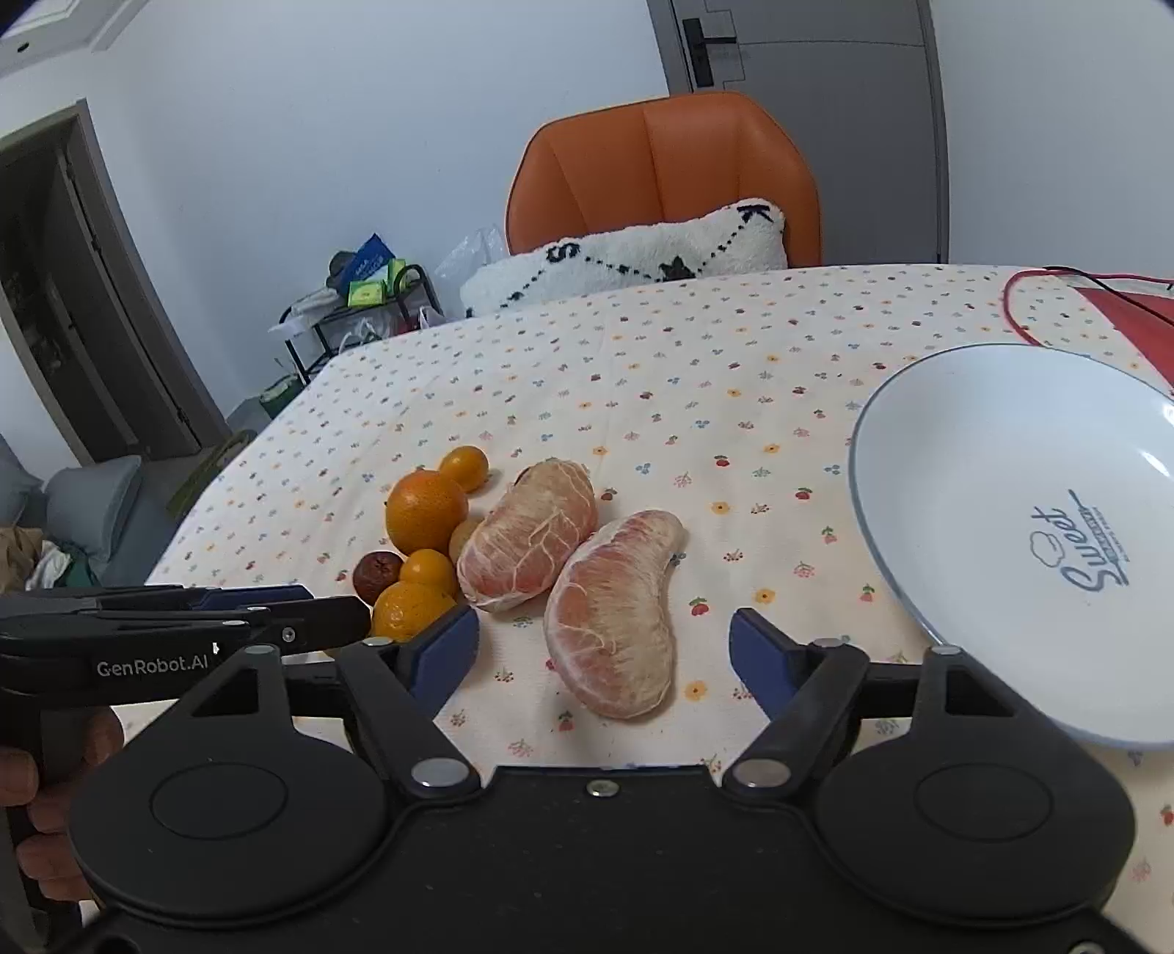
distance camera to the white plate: 192 millimeters
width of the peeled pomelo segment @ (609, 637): 42 millimeters
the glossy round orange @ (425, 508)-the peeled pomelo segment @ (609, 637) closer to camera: The peeled pomelo segment
